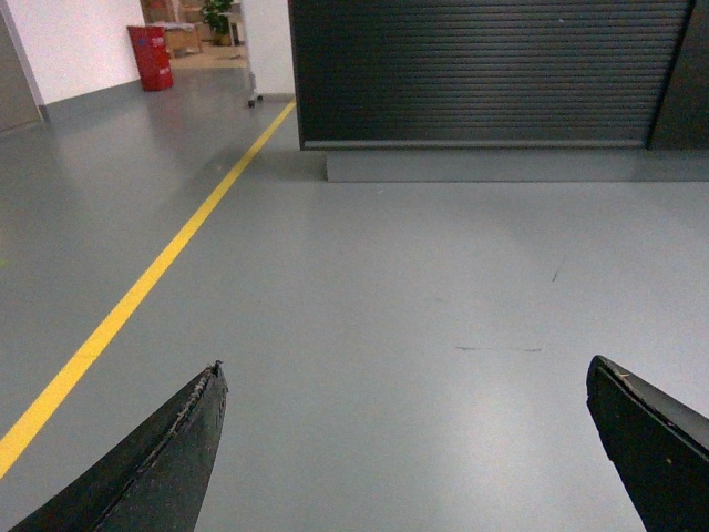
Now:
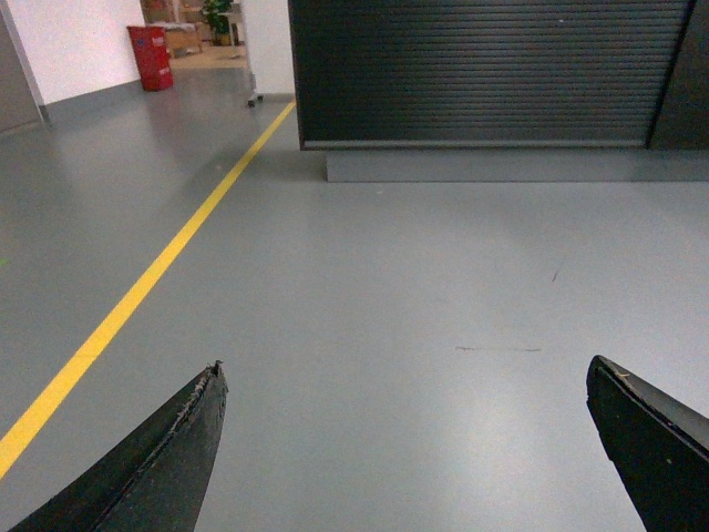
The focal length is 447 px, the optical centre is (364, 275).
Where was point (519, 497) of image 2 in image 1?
[518, 496]
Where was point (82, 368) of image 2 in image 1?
[82, 368]
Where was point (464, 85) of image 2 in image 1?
[464, 86]
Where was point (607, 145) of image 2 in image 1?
[607, 146]
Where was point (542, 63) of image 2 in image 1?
[542, 64]
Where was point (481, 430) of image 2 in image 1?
[481, 430]
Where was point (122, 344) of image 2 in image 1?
[122, 343]
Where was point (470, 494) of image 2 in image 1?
[469, 494]
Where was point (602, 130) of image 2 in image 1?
[601, 130]
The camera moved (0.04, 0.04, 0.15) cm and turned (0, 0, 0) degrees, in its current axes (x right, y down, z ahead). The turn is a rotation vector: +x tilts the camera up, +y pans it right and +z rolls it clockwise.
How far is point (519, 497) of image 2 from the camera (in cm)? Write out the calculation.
Match in image 1: (518, 496)
Lens distortion: small
With the camera's turn undone = (518, 496) rotated by (0, 0, 0) degrees = (518, 496)
Parallax in x = 518 - 519 = -1 px, too small to triangulate
Depth by eye ≈ 69.3 cm
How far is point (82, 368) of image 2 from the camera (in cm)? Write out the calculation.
Match in image 1: (82, 368)
Lens distortion: small
With the camera's turn undone = (82, 368) rotated by (0, 0, 0) degrees = (82, 368)
Parallax in x = 82 - 82 = 0 px, too small to triangulate
Depth by eye ≈ 94.6 cm
